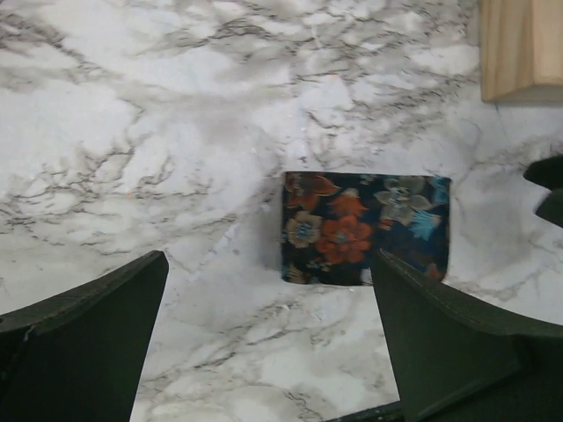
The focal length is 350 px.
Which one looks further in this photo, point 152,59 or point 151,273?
point 152,59

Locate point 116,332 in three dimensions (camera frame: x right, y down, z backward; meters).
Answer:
(-0.052, 0.036, -0.105)

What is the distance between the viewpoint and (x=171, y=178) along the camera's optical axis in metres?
0.238

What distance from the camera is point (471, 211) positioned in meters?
0.309

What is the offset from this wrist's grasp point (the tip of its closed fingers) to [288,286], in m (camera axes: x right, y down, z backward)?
(0.010, 0.035, -0.115)

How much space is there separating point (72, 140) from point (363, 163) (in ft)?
0.684

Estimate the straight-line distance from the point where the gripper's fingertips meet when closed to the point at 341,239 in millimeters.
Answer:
70

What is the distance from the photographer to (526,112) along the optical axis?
32.2 cm

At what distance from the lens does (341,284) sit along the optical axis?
0.206 meters

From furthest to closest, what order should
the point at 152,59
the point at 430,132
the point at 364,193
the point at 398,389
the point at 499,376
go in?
the point at 430,132, the point at 152,59, the point at 364,193, the point at 398,389, the point at 499,376

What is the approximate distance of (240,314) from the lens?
10.03 inches

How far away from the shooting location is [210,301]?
0.815 feet

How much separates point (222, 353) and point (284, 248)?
0.324 ft

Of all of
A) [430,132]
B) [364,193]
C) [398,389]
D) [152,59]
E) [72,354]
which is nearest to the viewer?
[72,354]

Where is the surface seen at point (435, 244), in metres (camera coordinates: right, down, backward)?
(0.092, 0.018, -0.209)

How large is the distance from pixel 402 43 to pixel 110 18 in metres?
0.220

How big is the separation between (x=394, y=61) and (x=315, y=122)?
0.088 metres

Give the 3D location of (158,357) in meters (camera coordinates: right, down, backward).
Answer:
(-0.088, 0.100, -0.240)

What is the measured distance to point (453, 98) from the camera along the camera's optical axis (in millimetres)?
299

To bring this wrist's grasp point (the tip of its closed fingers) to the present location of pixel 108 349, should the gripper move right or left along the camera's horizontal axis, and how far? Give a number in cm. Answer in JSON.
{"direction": "left", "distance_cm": 4.5}

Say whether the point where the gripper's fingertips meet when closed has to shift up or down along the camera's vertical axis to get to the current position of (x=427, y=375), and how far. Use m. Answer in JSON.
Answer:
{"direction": "down", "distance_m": 0.025}

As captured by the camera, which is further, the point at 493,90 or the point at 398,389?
the point at 493,90

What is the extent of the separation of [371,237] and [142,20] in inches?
8.14

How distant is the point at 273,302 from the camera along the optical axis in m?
0.261

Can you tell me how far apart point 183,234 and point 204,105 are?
3.62 inches

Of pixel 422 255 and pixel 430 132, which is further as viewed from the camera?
pixel 430 132

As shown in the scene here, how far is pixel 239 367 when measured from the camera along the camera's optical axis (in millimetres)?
256
